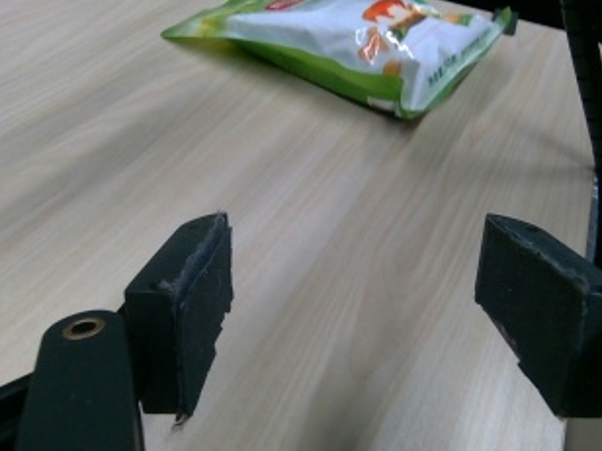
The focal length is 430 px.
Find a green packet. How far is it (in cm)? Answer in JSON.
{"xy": [360, 38], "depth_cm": 23.9}
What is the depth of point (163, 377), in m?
0.070
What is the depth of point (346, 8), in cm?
25.5
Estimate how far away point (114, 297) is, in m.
0.165
